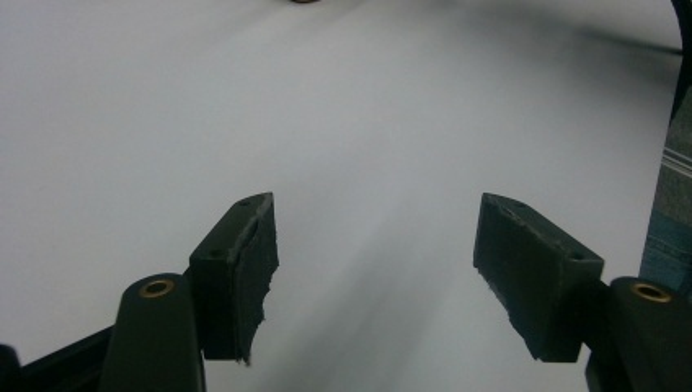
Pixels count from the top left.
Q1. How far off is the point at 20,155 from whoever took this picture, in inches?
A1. 8.1 in

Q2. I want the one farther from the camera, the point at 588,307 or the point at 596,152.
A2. the point at 596,152

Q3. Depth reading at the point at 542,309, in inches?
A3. 2.9 in

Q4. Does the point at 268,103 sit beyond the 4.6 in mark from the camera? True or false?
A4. true

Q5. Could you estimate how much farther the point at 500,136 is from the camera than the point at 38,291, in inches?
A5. 3.2 in

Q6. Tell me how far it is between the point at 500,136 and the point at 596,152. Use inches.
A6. 2.7 in

